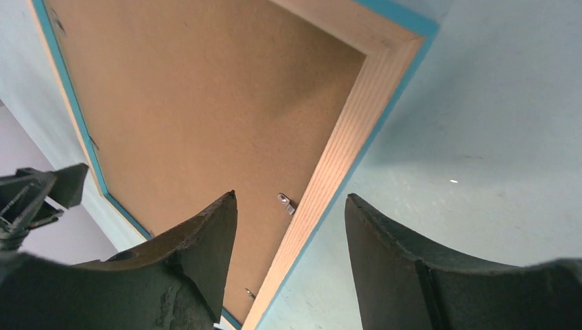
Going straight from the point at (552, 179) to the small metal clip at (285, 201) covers 14 centimeters.
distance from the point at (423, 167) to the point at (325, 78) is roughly 6 centimeters
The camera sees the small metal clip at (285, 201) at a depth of 21 centimeters.
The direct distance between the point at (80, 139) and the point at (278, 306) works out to 35 centimeters.
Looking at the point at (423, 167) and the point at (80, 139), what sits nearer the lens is the point at (423, 167).
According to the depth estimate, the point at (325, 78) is 14 centimeters from the camera.
